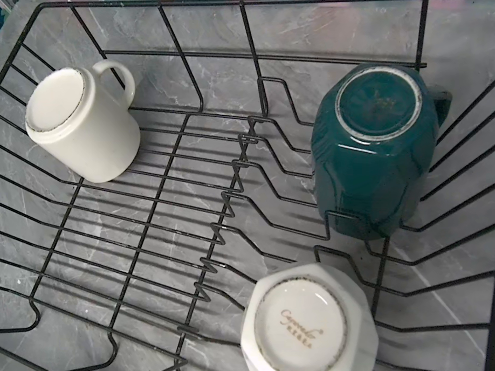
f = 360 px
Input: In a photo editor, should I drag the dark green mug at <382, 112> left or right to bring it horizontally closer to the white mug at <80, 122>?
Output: Left.
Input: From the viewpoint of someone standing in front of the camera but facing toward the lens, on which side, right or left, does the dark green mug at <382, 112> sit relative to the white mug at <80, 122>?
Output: Left.
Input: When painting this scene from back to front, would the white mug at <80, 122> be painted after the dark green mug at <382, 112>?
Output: No.
